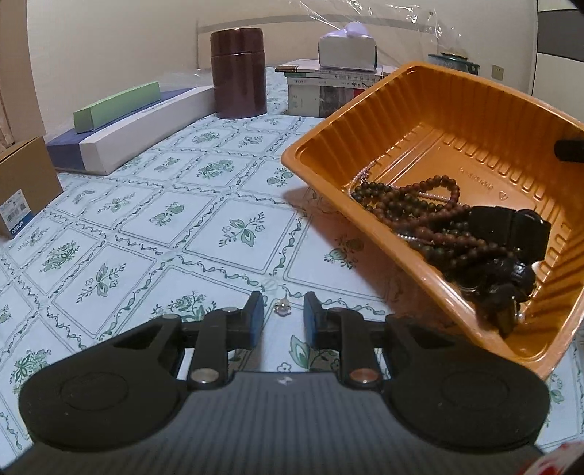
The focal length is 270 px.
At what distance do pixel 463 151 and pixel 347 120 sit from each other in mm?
122

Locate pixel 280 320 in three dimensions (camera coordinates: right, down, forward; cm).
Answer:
(-0.2, 5.3, 15.6)

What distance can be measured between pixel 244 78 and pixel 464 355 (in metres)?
0.54

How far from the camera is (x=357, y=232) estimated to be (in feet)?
0.71

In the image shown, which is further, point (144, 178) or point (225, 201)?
point (144, 178)

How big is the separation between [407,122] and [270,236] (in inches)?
7.96

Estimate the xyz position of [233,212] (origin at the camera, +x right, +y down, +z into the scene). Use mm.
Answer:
(-47, -17, 246)

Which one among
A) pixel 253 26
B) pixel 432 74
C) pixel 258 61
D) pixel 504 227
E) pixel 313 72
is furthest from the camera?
pixel 253 26

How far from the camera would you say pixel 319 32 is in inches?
50.25

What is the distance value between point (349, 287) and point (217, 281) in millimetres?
90

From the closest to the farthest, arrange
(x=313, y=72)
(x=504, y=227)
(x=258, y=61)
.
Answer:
(x=504, y=227) → (x=313, y=72) → (x=258, y=61)

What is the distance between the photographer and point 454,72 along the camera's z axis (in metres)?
0.20

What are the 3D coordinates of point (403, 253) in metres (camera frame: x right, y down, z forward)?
(0.068, 0.013, 0.145)

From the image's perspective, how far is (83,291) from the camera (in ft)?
0.56

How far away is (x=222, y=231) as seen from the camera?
225 mm

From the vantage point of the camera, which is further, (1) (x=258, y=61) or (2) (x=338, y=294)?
(1) (x=258, y=61)

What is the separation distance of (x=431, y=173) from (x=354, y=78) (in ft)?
0.92

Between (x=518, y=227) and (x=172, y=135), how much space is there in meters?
0.50

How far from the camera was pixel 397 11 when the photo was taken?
106.4cm

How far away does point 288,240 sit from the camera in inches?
8.36

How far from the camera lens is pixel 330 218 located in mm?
234

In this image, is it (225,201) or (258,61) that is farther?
(258,61)

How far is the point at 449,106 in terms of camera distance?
225mm
